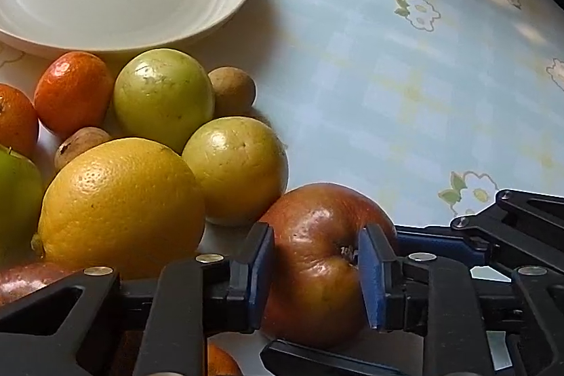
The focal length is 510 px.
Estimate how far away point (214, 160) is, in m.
0.189
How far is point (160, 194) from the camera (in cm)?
16.1
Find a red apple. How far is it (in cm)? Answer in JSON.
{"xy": [318, 246], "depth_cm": 15.0}
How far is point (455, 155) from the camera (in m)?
0.291
